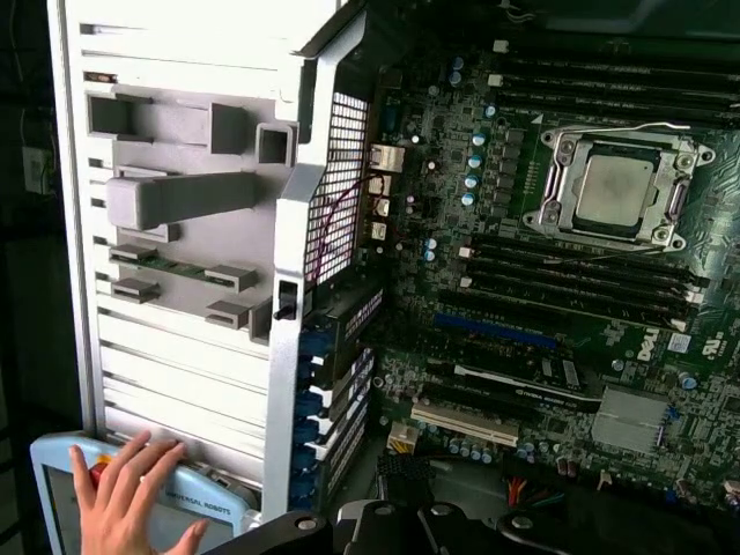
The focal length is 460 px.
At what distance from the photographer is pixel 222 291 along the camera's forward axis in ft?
1.425

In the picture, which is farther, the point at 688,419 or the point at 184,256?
the point at 184,256

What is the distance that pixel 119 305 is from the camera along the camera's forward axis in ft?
1.616

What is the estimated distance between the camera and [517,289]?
1.102 ft

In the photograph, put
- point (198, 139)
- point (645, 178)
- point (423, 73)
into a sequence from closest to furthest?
point (645, 178)
point (423, 73)
point (198, 139)

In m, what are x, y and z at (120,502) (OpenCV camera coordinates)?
(-0.250, 0.221, 0.458)

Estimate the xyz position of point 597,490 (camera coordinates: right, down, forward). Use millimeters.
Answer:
(178, 160, 352)

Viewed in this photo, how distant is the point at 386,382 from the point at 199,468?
0.857ft

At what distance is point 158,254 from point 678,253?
0.439m

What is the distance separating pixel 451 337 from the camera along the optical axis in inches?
13.40

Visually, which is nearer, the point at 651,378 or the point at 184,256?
the point at 651,378

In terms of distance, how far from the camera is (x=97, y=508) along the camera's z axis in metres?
0.465

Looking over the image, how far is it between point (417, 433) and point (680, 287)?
22.5cm

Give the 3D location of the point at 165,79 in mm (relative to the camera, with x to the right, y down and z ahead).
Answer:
(-176, -179, 396)

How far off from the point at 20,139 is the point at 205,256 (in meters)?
1.583

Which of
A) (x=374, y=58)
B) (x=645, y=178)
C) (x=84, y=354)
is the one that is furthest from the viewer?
(x=84, y=354)

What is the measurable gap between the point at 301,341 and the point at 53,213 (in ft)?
5.452

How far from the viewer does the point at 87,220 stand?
47.5 centimetres

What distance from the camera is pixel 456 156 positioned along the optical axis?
1.068 ft

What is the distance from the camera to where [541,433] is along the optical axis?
0.362m

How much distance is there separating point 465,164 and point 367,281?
0.109 meters

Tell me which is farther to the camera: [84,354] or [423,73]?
[84,354]

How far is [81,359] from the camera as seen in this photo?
53.4 cm
